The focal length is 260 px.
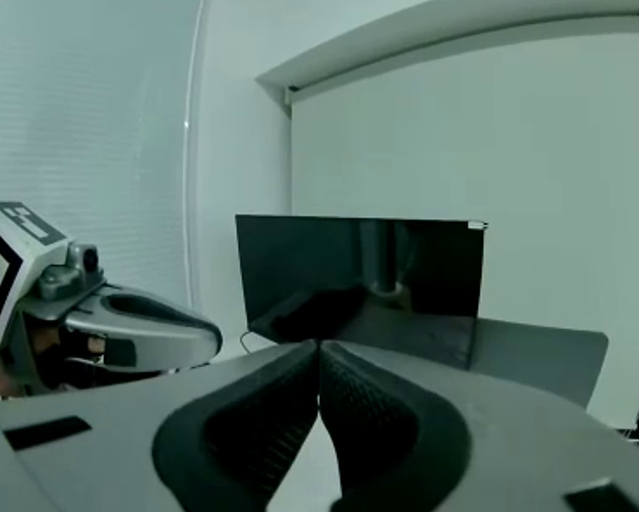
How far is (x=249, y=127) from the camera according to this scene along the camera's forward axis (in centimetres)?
97.4

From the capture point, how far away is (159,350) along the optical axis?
0.477 ft

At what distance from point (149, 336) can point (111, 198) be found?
0.797 m

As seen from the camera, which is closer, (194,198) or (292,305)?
(292,305)

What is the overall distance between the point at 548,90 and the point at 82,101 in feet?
4.404

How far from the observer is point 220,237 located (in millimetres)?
965

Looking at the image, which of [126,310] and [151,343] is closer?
[151,343]

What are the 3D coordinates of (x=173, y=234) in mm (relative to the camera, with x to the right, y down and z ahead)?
(-510, -63, 845)

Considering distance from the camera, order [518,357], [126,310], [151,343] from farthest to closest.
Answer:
[518,357]
[126,310]
[151,343]

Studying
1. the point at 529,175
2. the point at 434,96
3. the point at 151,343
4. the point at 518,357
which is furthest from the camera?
the point at 434,96

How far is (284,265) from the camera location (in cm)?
65.4

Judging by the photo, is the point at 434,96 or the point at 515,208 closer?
the point at 515,208

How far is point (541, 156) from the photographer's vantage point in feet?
1.716

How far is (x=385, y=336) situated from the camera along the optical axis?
523 mm

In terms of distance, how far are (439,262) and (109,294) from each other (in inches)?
17.52

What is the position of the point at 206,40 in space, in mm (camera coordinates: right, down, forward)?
(-451, -826, 763)

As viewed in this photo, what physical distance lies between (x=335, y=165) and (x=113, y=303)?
870 mm

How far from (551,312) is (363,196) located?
0.660 meters

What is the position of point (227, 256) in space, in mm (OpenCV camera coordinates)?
(-361, 9, 997)

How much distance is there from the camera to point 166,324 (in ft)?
0.528

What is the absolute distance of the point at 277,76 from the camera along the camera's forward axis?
0.896 meters

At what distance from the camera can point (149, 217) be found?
30.59 inches

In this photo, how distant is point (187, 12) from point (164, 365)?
1200mm
